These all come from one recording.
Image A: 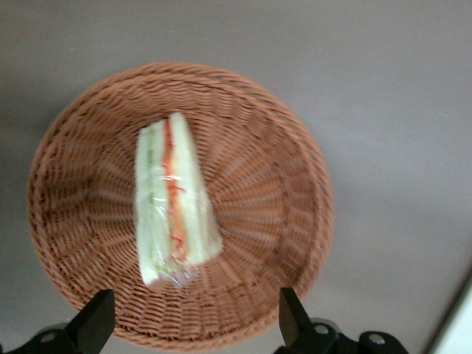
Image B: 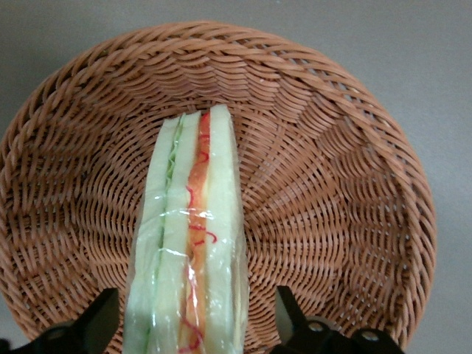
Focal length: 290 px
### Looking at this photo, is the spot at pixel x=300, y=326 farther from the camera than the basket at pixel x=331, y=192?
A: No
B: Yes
A

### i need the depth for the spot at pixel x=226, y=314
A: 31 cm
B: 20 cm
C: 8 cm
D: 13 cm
D

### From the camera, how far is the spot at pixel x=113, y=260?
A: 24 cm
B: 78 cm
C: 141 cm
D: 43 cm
A

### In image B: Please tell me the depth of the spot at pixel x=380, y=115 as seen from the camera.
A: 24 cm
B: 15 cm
B

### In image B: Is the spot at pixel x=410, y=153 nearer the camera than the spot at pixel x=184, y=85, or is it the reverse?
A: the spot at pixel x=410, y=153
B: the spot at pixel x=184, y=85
A

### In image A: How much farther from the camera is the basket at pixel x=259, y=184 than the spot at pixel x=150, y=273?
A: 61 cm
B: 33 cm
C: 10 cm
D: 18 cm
C

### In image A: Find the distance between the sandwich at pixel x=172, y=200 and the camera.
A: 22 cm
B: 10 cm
A

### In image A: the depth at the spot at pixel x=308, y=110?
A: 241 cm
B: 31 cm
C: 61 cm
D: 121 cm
B

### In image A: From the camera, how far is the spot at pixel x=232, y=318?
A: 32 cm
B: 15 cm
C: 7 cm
A

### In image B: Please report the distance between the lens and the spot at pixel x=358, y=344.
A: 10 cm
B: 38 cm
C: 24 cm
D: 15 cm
A

